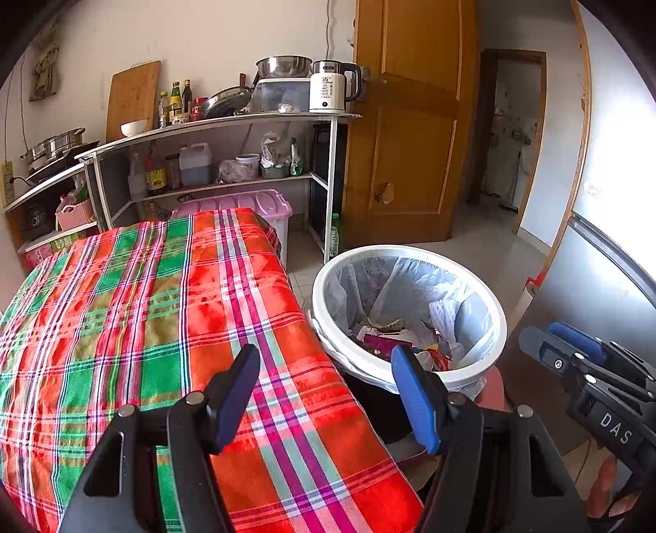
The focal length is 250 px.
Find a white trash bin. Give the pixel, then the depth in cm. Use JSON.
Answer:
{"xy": [409, 250], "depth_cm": 37.0}

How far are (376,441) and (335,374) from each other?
0.067 metres

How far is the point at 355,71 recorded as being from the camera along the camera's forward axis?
0.719 meters

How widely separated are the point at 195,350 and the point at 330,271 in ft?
0.601

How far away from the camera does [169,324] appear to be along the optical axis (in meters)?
0.224

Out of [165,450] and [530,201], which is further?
[530,201]

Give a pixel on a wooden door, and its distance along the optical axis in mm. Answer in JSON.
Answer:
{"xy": [409, 123], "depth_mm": 1032}

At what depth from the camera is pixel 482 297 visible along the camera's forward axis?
294 mm

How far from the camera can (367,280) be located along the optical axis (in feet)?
1.260

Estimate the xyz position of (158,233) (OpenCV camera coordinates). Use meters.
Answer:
(-0.303, -0.089, 0.382)

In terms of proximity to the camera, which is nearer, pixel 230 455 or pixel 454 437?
pixel 454 437

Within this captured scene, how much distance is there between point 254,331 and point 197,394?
15.8cm

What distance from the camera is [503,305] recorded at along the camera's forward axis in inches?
42.04

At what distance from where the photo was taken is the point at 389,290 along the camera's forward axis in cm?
39.8

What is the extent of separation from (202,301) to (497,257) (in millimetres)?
1839

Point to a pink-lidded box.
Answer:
(246, 203)

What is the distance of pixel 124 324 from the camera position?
214 mm

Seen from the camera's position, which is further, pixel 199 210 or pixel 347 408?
pixel 199 210

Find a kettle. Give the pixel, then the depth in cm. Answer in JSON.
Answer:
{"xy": [332, 85], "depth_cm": 73.6}

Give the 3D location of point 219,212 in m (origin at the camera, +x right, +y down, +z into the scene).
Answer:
(-0.206, -0.136, 0.453)

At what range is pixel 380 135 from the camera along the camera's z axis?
1048 millimetres
